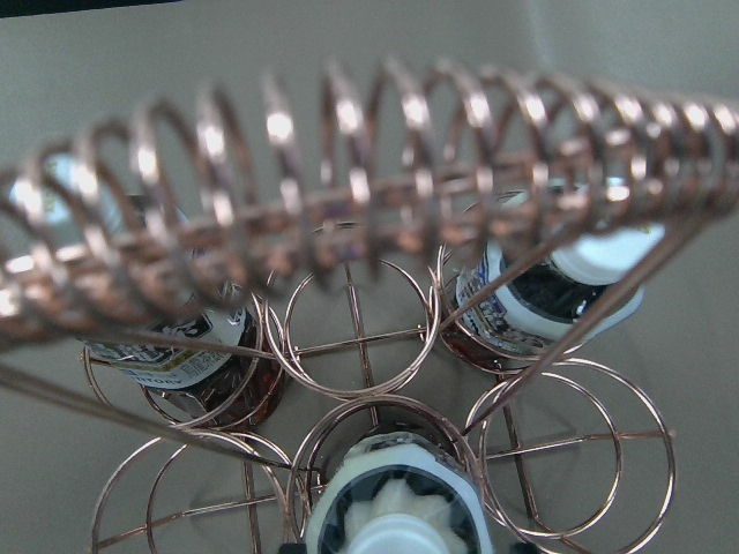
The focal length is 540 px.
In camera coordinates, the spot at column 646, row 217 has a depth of 110 millimeters.
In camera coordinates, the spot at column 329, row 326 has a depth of 379 millimeters.
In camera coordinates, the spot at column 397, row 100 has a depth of 430 millimeters.
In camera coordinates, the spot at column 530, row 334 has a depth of 226 millimeters.
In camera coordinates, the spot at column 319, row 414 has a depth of 361 millimeters.
